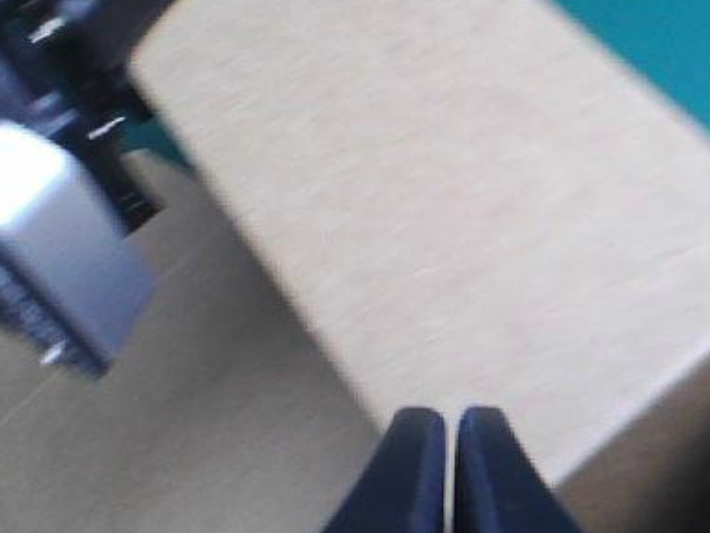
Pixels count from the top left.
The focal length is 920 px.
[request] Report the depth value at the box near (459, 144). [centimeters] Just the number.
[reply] 23.9
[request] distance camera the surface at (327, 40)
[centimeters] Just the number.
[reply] 26.9
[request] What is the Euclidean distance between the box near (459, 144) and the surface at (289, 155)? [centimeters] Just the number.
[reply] 4.9
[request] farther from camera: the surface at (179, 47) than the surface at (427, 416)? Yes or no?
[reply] yes
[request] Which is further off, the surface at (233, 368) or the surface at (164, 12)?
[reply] surface at (233, 368)
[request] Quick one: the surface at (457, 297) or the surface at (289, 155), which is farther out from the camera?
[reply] surface at (289, 155)
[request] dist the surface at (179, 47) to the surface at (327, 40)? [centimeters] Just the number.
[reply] 5.1
